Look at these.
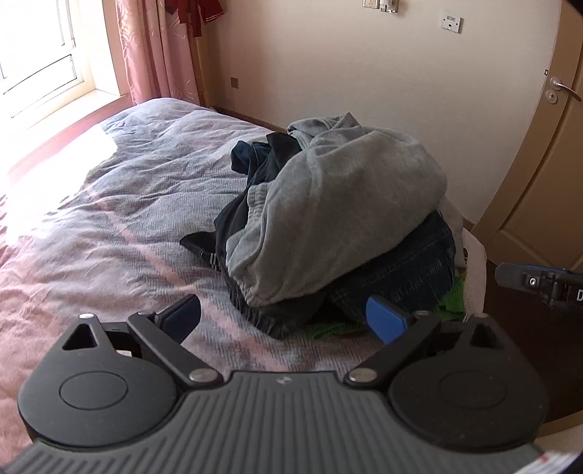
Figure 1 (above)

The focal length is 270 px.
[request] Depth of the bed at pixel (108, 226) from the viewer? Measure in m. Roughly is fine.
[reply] About 0.57 m.
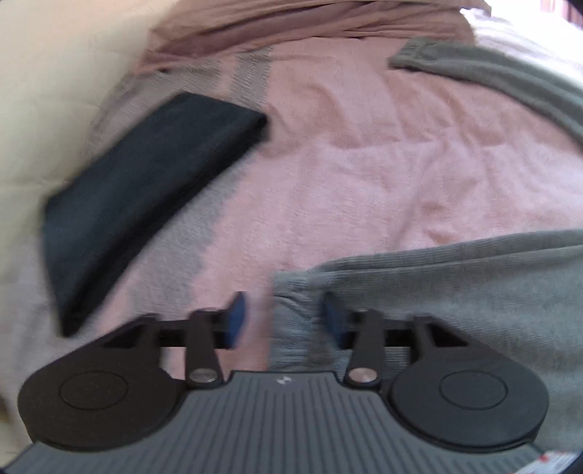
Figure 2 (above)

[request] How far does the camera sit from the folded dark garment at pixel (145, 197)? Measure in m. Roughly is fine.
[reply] It's roughly 0.24 m from the lens.
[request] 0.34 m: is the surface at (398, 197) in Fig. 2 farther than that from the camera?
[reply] no
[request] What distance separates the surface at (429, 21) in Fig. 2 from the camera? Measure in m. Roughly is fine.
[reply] Close to 0.33 m.
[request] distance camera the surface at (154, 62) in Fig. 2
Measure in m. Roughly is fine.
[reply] The depth is 0.48 m.
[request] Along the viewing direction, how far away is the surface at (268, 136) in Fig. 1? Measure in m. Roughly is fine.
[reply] Somewhere near 0.46 m.
